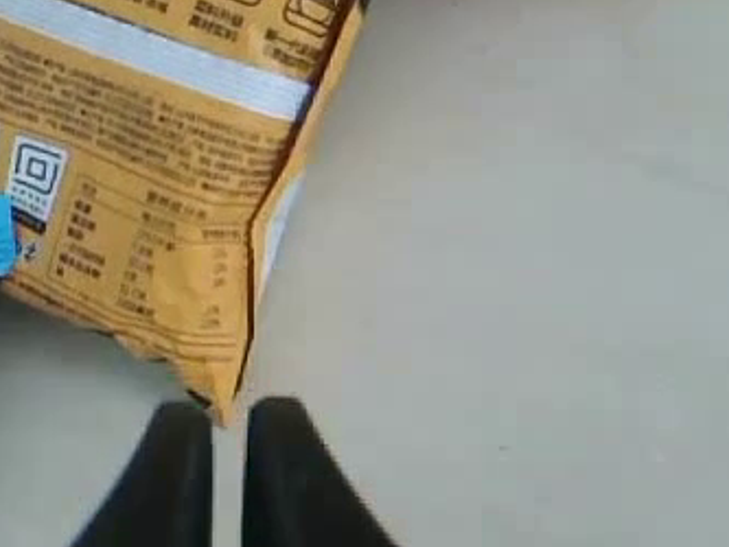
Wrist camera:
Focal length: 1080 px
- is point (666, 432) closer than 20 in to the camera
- yes
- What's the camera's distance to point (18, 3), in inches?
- 9.8 in
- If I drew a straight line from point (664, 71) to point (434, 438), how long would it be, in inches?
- 4.2 in
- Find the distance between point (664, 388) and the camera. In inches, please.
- 10.0 in
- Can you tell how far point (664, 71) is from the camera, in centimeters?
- 27.5 cm
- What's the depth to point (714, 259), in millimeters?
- 259 mm
